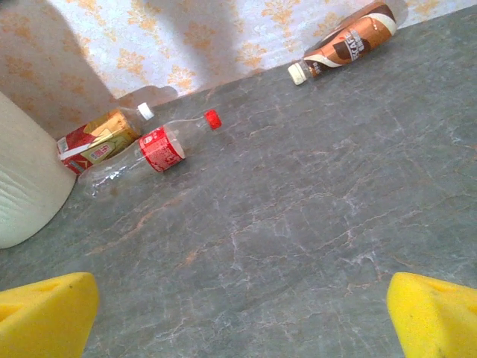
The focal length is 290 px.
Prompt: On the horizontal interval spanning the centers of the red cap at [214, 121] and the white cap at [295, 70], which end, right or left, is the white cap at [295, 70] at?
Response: Right.

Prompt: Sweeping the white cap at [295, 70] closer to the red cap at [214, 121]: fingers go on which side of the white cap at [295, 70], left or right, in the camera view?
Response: Right.

